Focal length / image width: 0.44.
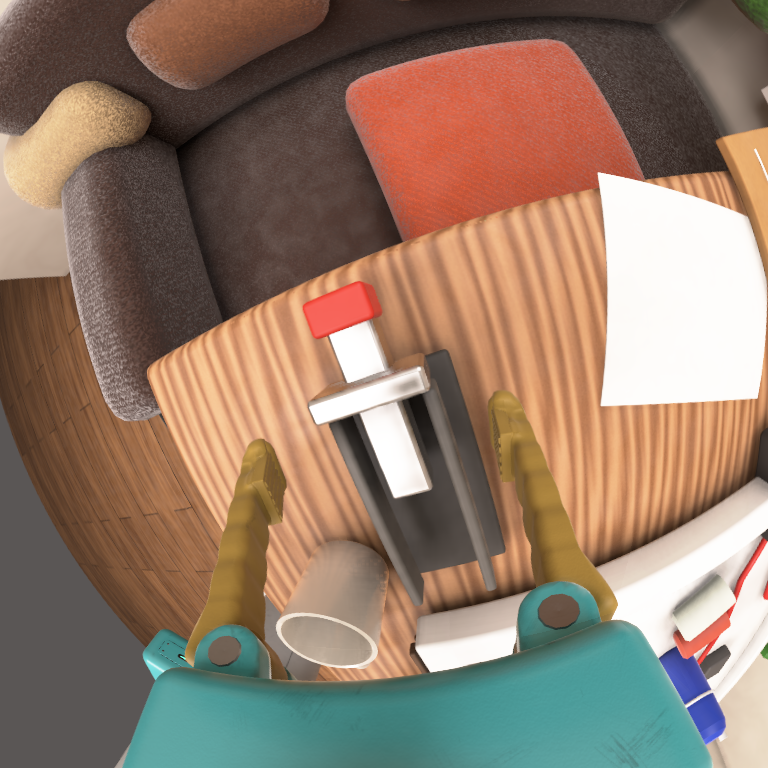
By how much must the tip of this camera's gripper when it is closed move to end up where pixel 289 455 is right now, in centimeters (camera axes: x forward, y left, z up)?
(9.4, 7.7, -2.8)

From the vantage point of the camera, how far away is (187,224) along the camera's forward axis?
557mm

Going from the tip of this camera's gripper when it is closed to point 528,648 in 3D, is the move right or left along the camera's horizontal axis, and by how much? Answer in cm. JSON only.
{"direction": "right", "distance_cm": 2.9}

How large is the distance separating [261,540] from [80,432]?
198.3cm

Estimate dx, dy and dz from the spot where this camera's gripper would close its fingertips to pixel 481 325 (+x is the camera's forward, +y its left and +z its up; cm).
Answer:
(5.0, -6.8, 7.2)

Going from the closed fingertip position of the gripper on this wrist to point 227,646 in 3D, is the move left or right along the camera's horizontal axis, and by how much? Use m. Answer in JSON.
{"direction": "left", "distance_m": 0.036}

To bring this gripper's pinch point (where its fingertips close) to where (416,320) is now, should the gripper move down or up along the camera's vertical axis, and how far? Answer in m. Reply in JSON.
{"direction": "up", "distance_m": 0.075}

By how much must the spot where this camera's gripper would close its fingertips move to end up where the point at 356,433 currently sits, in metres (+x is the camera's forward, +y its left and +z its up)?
(0.033, 0.016, 0.001)

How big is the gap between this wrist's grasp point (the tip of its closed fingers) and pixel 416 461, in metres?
0.03

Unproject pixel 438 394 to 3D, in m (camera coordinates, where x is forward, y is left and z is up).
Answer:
(0.181, -0.029, -0.006)

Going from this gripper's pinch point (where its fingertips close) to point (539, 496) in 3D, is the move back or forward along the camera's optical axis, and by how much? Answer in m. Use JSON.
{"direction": "back", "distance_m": 0.080}

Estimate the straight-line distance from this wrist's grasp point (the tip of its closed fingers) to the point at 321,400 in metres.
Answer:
0.04

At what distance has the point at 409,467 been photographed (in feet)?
0.61

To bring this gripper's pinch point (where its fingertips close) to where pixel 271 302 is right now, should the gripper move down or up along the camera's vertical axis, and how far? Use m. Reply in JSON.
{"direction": "up", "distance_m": 0.093}

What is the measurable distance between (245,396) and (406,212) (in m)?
0.35

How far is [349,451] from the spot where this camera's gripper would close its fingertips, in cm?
2.6

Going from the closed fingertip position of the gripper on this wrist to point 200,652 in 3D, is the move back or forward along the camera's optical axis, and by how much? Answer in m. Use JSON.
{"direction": "back", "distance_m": 0.119}

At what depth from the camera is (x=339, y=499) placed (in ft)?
0.89

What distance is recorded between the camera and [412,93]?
38.7 cm

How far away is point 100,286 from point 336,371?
0.45 m
